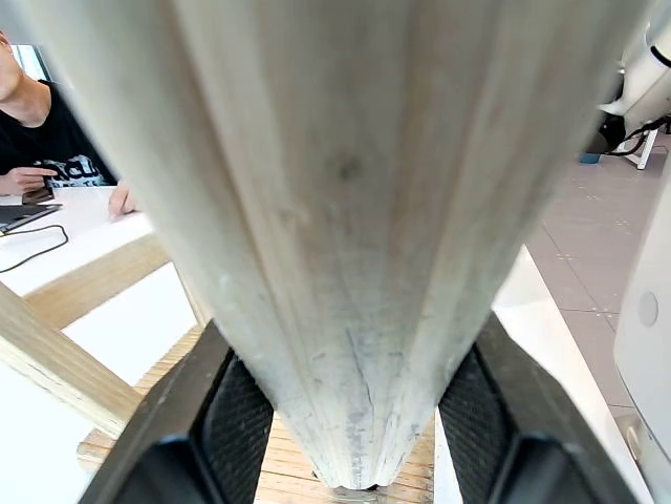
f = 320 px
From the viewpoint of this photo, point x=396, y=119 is 35 mm away.
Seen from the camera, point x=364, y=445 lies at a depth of 86 mm.
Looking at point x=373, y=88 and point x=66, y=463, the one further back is point x=66, y=463.
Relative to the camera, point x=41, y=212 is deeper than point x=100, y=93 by 671 mm.
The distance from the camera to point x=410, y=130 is 36 mm.
